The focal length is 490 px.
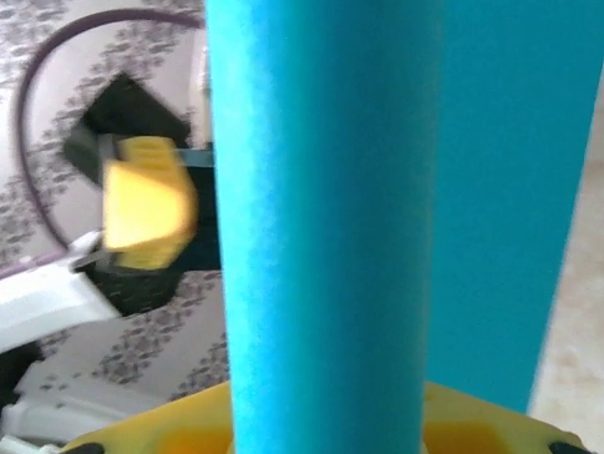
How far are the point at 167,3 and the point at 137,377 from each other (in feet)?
1.962

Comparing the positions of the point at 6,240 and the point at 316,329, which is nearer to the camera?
the point at 316,329

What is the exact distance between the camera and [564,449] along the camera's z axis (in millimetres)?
62

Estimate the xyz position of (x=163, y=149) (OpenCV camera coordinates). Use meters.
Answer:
(-0.058, -0.033, 0.207)

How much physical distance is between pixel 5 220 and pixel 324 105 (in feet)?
2.700

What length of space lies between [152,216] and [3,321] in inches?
11.72

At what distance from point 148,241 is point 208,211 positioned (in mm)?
74

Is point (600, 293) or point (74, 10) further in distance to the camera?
point (74, 10)

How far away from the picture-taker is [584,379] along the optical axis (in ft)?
1.279

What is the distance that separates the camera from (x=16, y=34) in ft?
2.144

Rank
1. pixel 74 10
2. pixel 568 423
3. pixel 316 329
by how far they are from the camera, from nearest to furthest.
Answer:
pixel 316 329 → pixel 568 423 → pixel 74 10

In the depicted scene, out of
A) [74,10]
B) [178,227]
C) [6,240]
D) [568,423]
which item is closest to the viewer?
[178,227]

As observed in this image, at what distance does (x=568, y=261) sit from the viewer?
0.472 meters

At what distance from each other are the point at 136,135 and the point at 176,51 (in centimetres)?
41.5

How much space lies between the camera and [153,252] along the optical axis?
18.7 cm

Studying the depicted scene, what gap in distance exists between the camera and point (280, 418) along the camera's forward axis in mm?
44

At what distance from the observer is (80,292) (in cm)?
36.4

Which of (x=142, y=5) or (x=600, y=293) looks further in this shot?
(x=142, y=5)

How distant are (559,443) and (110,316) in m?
0.356

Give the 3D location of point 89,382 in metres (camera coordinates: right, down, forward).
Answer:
(-0.210, 0.153, 0.496)

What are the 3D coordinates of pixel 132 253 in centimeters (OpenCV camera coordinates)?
(-6.3, 1.0, 18.6)

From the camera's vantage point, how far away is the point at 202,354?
85.3cm

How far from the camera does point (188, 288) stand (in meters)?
0.808
